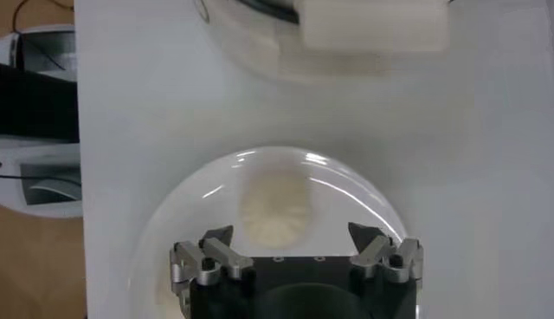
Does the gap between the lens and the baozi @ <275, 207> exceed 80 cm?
no
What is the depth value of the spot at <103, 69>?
33.6 cm
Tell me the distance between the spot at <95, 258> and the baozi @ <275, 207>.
21.3 cm
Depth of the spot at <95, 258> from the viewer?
32.1 cm
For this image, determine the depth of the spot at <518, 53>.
35.0 cm
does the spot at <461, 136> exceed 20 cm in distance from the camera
yes
